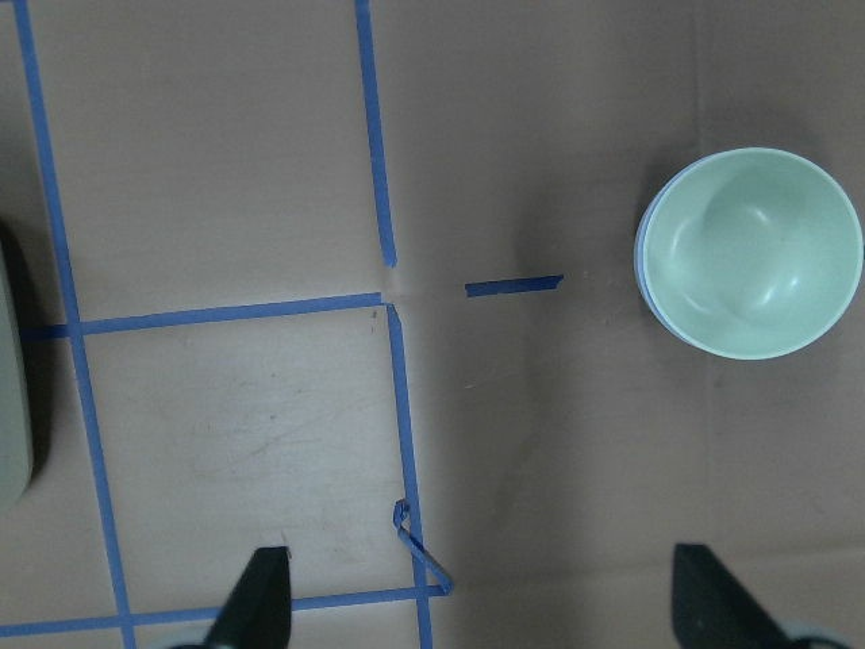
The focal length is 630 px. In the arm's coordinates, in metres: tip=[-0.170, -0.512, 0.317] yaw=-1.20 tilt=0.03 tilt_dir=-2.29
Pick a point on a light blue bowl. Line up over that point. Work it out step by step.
Light blue bowl: at (749, 246)
Going straight down, the gripper lands at: (446, 346)
Offset right in the picture ~ 0.223 m
Offset up in the picture ~ 0.074 m
Picture right, in the arm's axes = (cos(yaw), sin(yaw)) = (cos(-1.20), sin(-1.20)) = (0.362, -0.932)
Picture up, in the arm's axes = (-sin(yaw), cos(yaw)) = (0.932, 0.362)
Move = offset right * picture right + offset up * picture up = 0.223 * (0.362, -0.932) + 0.074 * (0.932, 0.362) = (0.150, -0.181) m
Target = tip + move = (-0.170, -0.512) + (0.150, -0.181) = (-0.020, -0.693) m
Length of the move = sqrt(0.150**2 + (-0.181)**2) = 0.235 m
Lined up to begin with (within 0.02 m)? 0.235 >= 0.02, so no
